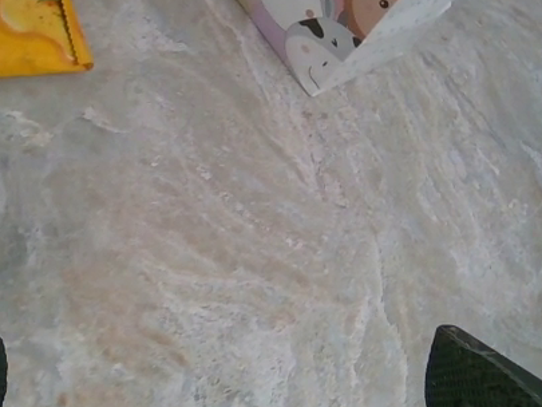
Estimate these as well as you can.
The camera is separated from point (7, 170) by twenty-four centimetres.
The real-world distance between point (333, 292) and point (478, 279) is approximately eleven centimetres.
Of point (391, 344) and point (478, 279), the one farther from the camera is point (478, 279).
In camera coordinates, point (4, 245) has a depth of twenty-three centimetres.
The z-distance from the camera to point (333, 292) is thirty centimetres.
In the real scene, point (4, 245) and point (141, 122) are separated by ten centimetres, point to point.
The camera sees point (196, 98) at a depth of thirty-one centimetres.
